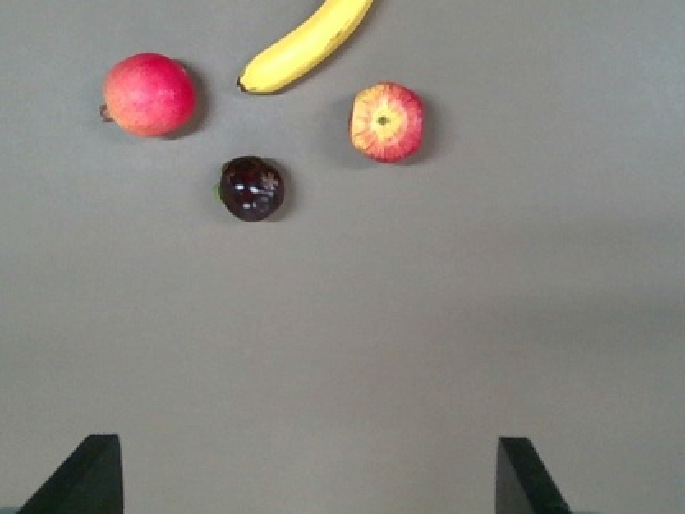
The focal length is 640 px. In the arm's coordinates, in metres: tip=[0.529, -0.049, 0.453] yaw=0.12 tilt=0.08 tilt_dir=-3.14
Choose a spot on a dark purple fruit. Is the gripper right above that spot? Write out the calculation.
Dark purple fruit: pixel (250, 188)
Where the gripper would land: (378, 255)
Gap right in the image ≈ -0.112 m
Gap up in the image ≈ 0.069 m
Image right, in the arm's axes = (cos(yaw), sin(yaw)) = (cos(0.12), sin(0.12)) = (0.993, 0.120)
Image up, in the arm's axes = (-sin(yaw), cos(yaw)) = (-0.120, 0.993)
Move = gap right * image right + gap up * image up = -0.112 * (0.993, 0.120) + 0.069 * (-0.120, 0.993) = (-0.119, 0.055) m
Goal = tip + move = (0.529, -0.049) + (-0.119, 0.055) = (0.410, 0.006) m
Distance to move = sqrt((-0.119)^2 + 0.055^2) = 0.131 m
Lined up (within 0.02 m)? 0.131 >= 0.02, so no
